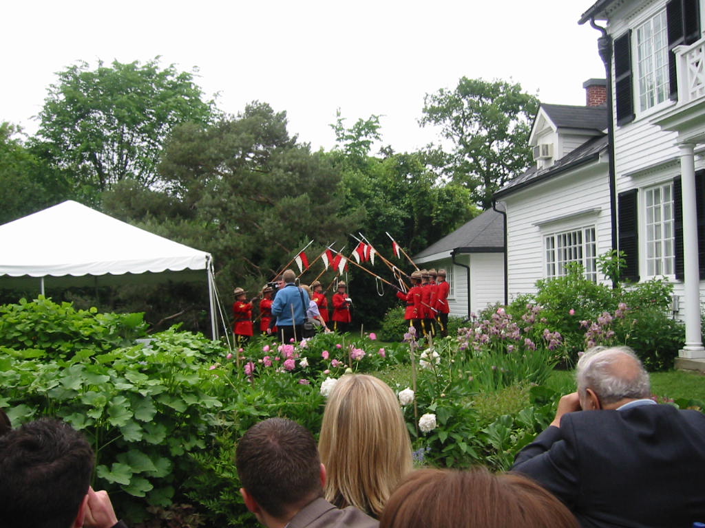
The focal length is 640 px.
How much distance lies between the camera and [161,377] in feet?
11.6

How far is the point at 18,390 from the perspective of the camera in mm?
3213

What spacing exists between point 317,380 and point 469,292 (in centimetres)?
1773

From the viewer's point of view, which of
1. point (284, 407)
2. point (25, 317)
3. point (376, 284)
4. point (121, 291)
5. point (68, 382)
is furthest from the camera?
point (376, 284)

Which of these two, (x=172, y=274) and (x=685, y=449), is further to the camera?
(x=172, y=274)

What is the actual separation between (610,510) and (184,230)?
1984 centimetres

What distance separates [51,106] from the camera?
32844mm

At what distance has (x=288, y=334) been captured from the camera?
10.7 metres

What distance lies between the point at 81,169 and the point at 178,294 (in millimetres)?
16957

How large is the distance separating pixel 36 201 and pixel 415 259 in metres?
18.2

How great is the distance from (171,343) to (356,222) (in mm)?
18845

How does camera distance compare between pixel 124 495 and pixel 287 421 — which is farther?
pixel 124 495

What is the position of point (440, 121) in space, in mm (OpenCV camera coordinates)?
(6556, -10670, 47469)

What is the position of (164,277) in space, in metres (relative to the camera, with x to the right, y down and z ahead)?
(-4.82, 0.34, 16.31)

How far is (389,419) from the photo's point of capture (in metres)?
2.36

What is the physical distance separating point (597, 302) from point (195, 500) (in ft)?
30.0

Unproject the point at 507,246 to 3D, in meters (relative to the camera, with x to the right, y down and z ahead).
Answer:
(4.61, -0.52, 18.94)

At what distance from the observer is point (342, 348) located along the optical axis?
662 centimetres

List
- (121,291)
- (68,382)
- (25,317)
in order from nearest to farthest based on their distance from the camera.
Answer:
(68,382) → (25,317) → (121,291)

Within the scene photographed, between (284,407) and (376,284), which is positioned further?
(376,284)

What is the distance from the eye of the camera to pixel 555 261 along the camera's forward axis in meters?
16.0

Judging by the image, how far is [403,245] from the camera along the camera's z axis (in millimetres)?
28844

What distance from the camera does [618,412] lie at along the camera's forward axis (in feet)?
6.73
